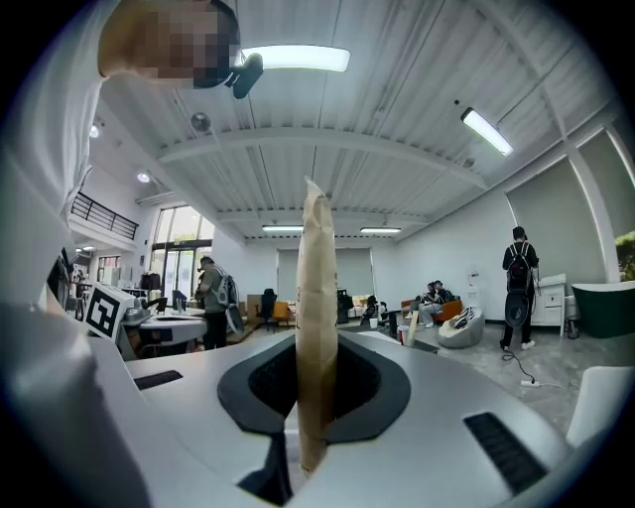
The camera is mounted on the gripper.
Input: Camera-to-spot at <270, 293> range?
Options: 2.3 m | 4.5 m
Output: 4.5 m
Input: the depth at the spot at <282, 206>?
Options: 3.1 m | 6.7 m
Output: 3.1 m
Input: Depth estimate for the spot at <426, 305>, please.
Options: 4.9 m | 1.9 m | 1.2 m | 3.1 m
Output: 3.1 m
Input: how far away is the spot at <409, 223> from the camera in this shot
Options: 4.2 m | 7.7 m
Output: 4.2 m
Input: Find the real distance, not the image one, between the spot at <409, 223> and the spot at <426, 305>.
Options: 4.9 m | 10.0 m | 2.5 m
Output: 2.5 m
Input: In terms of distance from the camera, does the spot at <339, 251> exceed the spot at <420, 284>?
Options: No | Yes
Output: Yes
